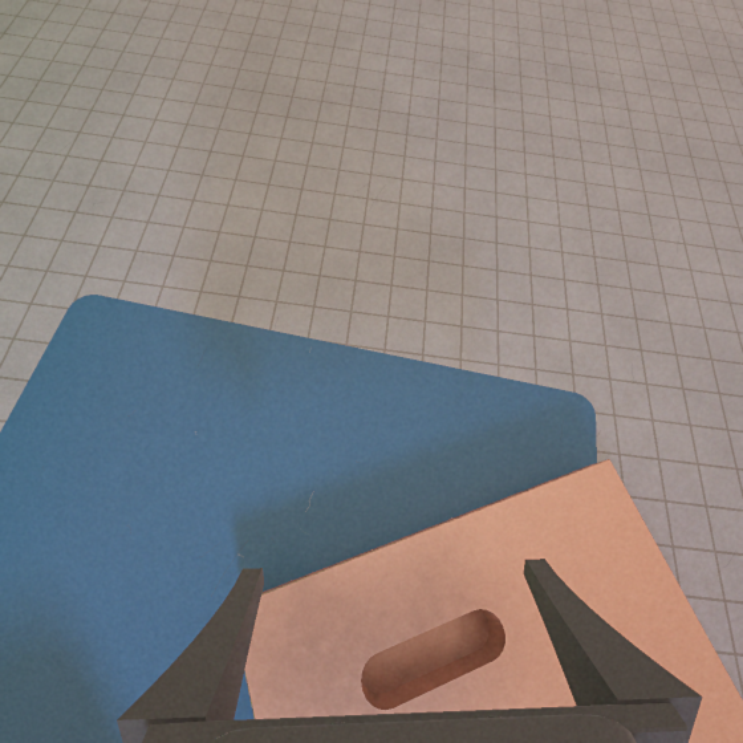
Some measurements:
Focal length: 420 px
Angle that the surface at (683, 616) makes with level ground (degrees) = 0
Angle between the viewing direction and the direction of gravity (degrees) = 23
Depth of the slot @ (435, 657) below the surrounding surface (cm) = 2.0
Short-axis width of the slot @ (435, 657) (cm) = 1.9
